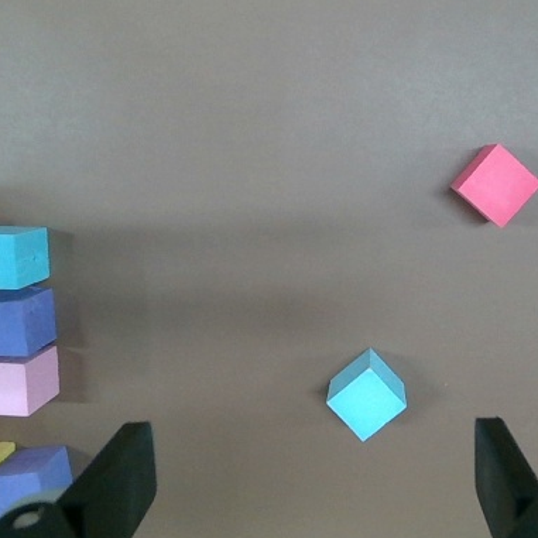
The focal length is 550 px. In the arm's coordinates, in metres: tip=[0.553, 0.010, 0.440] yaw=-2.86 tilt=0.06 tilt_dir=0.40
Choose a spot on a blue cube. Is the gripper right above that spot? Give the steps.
Blue cube: pixel (366, 396)
Where the gripper would land: (362, 232)
Offset right in the picture ≈ 0.004 m
Offset up in the picture ≈ -0.163 m
Picture right, in the arm's axes = (cos(yaw), sin(yaw)) = (cos(-2.86), sin(-2.86)) = (-0.961, -0.278)
Picture up, in the arm's axes = (-sin(yaw), cos(yaw)) = (0.278, -0.961)
Move = offset right · picture right + offset up · picture up = 0.004 · (-0.961, -0.278) + (-0.163) · (0.278, -0.961) = (-0.049, 0.156) m
Goal = tip + move = (0.553, 0.010) + (-0.049, 0.156) = (0.504, 0.166) m
Distance to move = √((-0.049)² + 0.156²) = 0.164 m
Lined up (within 0.02 m)? 0.164 ≥ 0.02, so no
